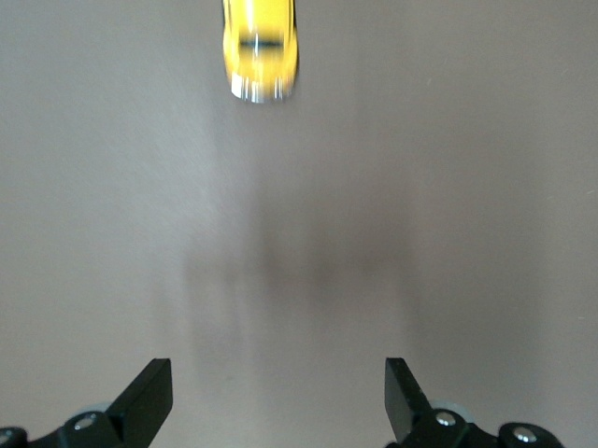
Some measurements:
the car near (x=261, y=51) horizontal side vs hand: Left
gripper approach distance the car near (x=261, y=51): 0.077 meters
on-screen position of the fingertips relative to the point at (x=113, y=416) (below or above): Above
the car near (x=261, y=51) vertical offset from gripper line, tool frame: 0.167 meters up
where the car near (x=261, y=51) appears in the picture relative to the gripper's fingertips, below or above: Above
